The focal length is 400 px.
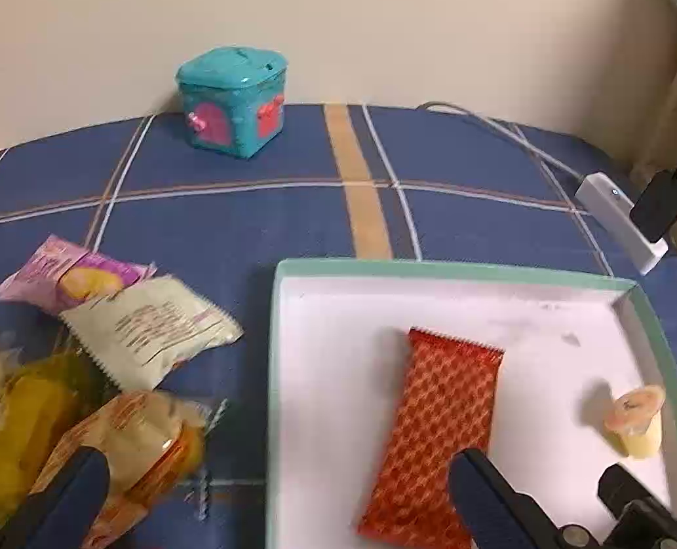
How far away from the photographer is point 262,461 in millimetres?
187

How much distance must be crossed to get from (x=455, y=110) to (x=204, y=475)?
0.472 m

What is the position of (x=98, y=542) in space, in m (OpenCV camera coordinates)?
(-0.096, 0.109, 0.116)

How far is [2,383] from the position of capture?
159 millimetres

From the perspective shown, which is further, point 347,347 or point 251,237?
point 251,237

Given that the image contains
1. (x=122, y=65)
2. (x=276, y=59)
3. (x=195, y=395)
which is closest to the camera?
(x=195, y=395)

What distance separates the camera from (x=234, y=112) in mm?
313

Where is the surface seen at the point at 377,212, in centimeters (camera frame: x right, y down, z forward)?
(3.2, -4.9, 31.6)

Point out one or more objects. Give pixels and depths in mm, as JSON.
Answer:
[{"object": "red wafer pack", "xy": [436, 443], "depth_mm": 192}, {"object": "white tray", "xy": [409, 269], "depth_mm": 251}, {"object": "desk", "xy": [213, 214], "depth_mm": 298}]

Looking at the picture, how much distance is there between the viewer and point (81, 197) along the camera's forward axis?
0.305 metres

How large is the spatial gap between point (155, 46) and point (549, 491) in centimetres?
51.1

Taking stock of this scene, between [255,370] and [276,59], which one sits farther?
[276,59]

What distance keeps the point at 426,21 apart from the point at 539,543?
0.467 meters

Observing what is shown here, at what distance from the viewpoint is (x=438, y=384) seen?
0.211 m

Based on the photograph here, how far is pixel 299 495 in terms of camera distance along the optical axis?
0.176 meters

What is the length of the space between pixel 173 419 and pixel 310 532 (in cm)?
9.6

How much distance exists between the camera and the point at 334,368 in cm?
22.4

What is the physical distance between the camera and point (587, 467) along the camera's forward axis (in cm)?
19.9
